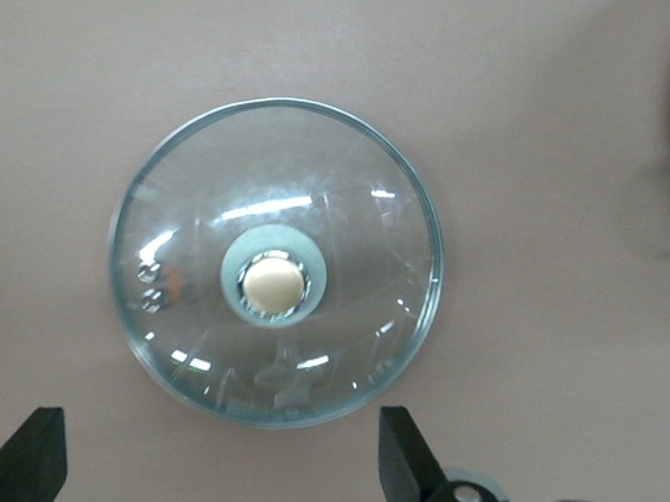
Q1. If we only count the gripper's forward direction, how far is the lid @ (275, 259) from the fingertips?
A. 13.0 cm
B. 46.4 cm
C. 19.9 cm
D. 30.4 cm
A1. C.

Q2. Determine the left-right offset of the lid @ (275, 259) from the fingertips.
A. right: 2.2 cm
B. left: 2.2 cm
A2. A.

